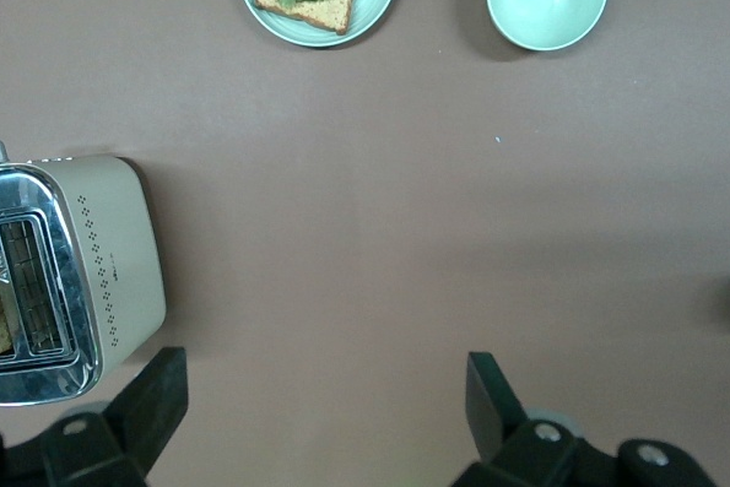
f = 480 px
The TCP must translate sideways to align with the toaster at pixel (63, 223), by 28 cm to the left.
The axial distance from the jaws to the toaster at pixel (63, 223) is 31 cm.
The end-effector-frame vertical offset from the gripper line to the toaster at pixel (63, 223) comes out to 1 cm up.
